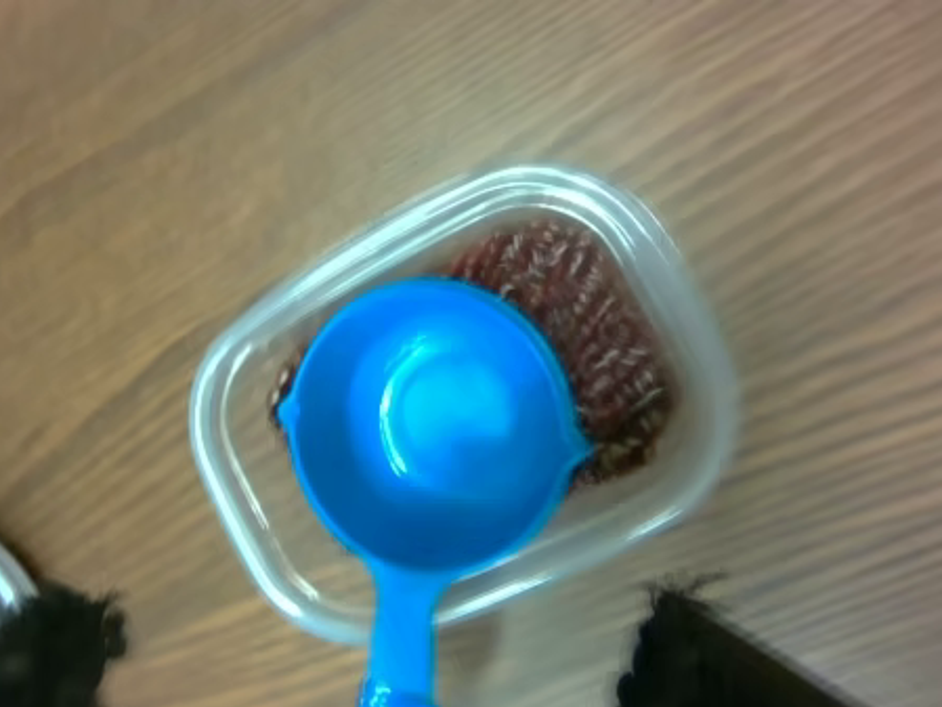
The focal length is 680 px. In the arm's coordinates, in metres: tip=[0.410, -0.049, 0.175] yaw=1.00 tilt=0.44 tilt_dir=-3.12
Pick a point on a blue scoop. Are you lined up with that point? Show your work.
Blue scoop: at (429, 408)
Going straight down, the gripper lands at: (481, 456)
Offset right in the picture ≈ -0.019 m
Offset up in the picture ≈ 0.014 m
Picture right, in the arm's axes = (cos(yaw), sin(yaw)) = (cos(1.00), sin(1.00)) = (0.540, 0.841)
Picture up, in the arm's axes = (-sin(yaw), cos(yaw)) = (-0.841, 0.540)
Move = offset right × picture right + offset up × picture up = -0.019 × (0.540, 0.841) + 0.014 × (-0.841, 0.540) = (-0.022, -0.008) m
Target = tip + move = (0.410, -0.049) + (-0.022, -0.008) = (0.388, -0.057) m
Length of the move = √((-0.022)² + (-0.008)²) = 0.023 m
Lined up (within 0.02 m)? 0.023 ≥ 0.02, so no
